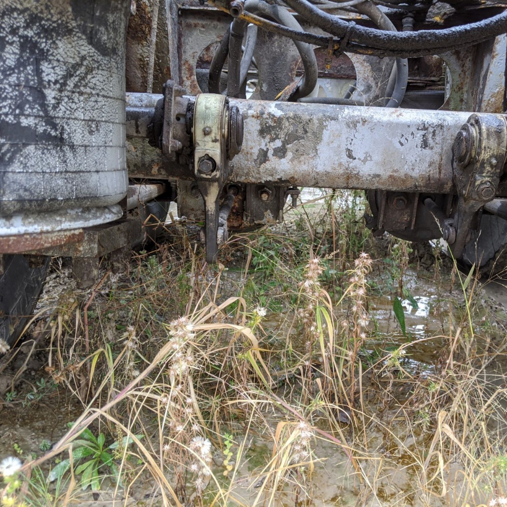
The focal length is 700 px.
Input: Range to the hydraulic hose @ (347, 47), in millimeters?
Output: In camera coordinates, the hydraulic hose @ (347, 47) has a depth of 1073 millimetres.
